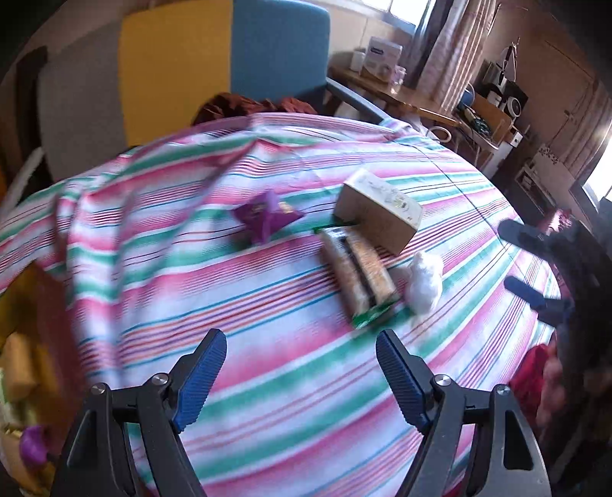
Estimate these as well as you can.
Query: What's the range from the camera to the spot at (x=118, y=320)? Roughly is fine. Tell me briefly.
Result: That's 160 millimetres.
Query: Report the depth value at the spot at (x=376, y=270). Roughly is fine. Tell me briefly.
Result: It's 219 millimetres away.
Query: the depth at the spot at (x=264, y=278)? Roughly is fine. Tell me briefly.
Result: Looks like 215 millimetres.
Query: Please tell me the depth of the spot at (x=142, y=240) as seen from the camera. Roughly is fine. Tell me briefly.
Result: It's 205 millimetres away.
